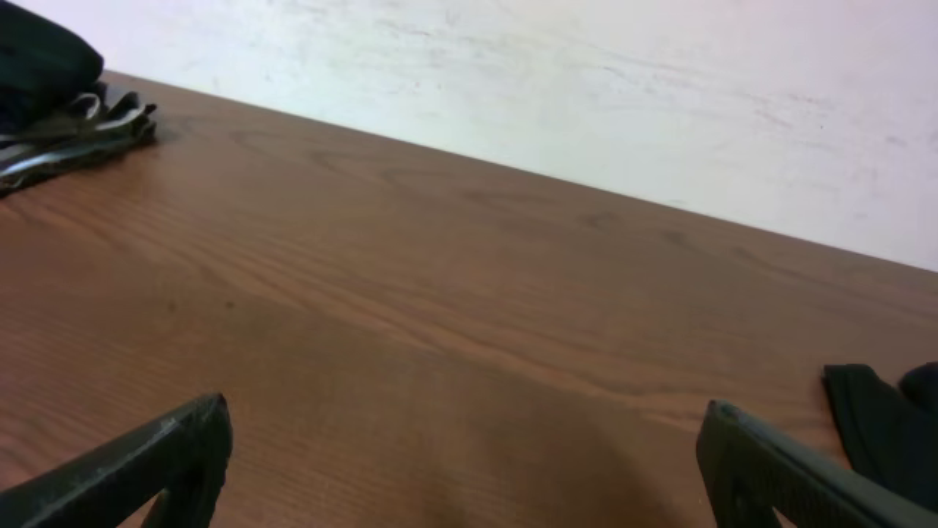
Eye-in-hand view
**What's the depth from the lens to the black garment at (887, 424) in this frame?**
I'd say 32.7cm.

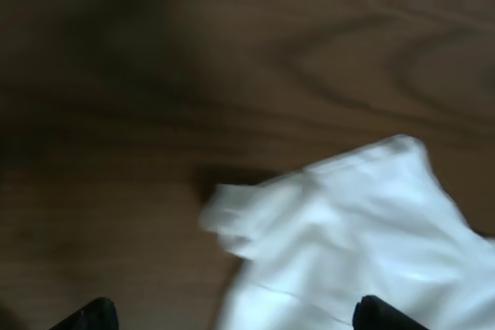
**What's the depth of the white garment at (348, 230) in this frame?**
I'd say 21.7cm.

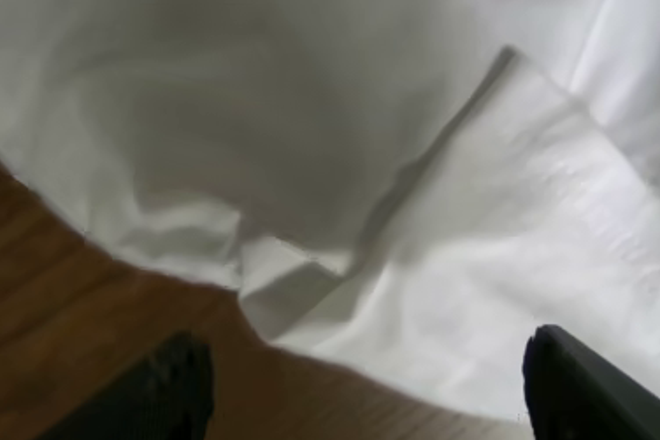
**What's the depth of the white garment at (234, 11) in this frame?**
I'd say 18.0cm.

